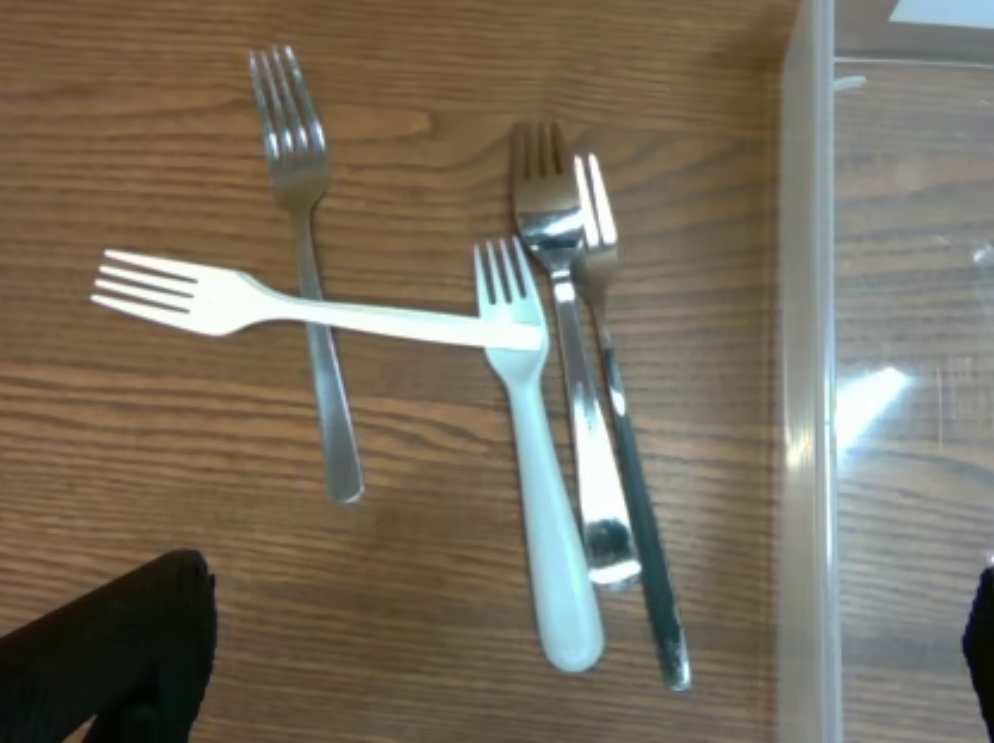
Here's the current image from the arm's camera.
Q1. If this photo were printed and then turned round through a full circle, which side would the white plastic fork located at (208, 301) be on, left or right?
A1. left

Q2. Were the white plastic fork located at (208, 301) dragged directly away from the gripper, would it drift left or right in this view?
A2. left

